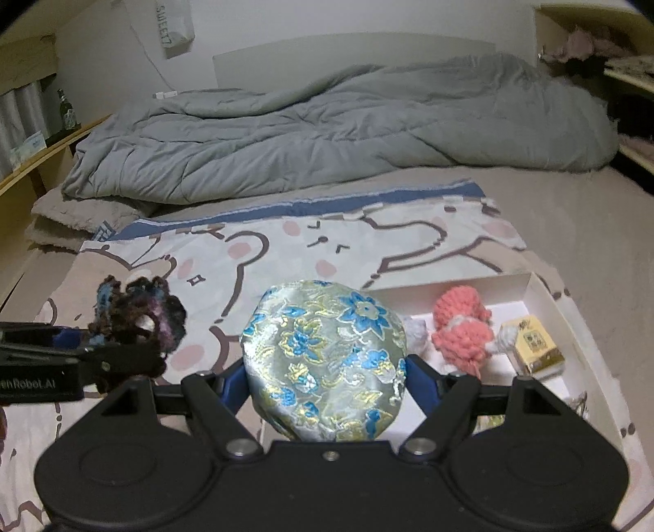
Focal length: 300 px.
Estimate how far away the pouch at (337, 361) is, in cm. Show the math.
Physical span ≈ 6.4 cm
Edges: (243, 361), (404, 361)
Apparent span = 404 − 243 = 161 px
Depth = focal length × physical span / apparent span = 300 × 6.4 / 161 = 11.9 cm
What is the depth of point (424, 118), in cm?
68.7
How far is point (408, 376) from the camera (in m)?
0.12
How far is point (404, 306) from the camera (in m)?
0.35
